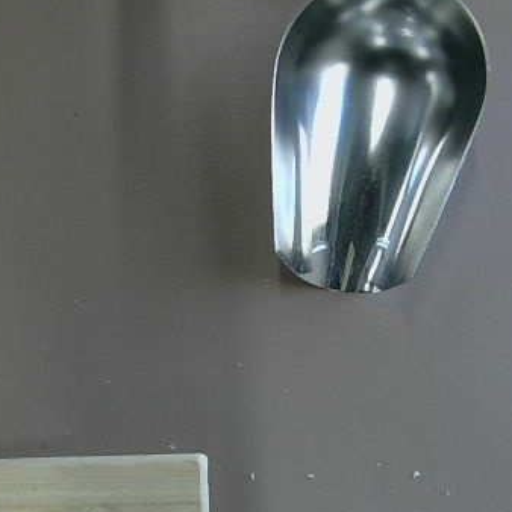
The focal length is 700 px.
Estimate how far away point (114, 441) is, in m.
0.354
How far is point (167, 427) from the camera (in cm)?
35.4
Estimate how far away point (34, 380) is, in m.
0.358
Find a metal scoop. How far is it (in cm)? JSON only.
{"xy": [377, 170], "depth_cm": 33.5}
